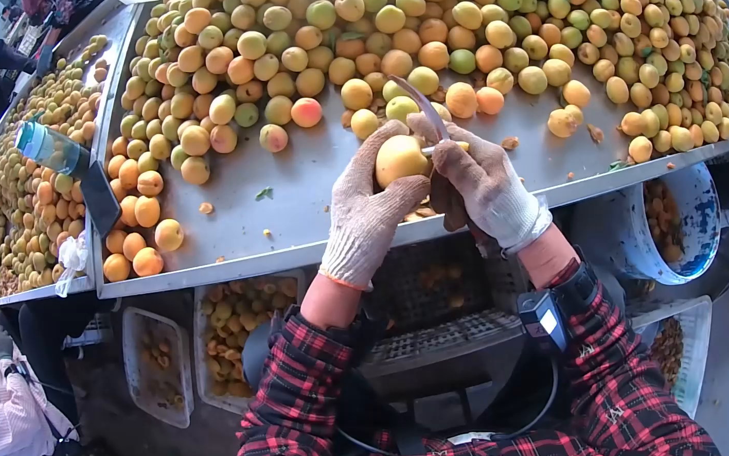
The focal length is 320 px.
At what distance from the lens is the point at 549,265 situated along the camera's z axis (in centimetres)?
25.1

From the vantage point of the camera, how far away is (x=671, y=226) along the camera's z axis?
0.52 metres

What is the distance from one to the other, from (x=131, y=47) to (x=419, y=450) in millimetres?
1037

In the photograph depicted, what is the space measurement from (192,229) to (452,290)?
61.0 centimetres

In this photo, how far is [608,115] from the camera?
1.386ft

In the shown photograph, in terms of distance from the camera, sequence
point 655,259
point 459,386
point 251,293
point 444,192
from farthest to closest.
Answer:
point 251,293
point 459,386
point 655,259
point 444,192

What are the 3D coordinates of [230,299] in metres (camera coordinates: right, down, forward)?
(-0.368, 0.199, 0.802)

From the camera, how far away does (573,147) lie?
420 mm

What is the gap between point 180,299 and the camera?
2.882 ft

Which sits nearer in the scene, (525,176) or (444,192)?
(444,192)

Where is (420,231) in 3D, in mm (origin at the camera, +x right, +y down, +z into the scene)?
(68, 4, 383)

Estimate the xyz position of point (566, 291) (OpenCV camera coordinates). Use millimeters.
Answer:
(186, 62, 248)

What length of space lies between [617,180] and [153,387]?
4.802ft

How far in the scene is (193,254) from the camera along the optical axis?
1.585 ft

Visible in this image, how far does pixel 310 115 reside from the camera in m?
0.45

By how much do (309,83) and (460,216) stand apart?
0.32 meters

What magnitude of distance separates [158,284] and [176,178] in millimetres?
205

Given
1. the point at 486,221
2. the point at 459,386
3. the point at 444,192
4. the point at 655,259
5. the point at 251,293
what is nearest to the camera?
the point at 486,221

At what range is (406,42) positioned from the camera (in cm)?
44.1

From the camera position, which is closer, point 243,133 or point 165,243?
point 165,243

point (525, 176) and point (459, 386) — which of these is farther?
point (459, 386)

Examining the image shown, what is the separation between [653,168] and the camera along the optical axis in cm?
33.6

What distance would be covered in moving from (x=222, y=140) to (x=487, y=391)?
2.682 feet
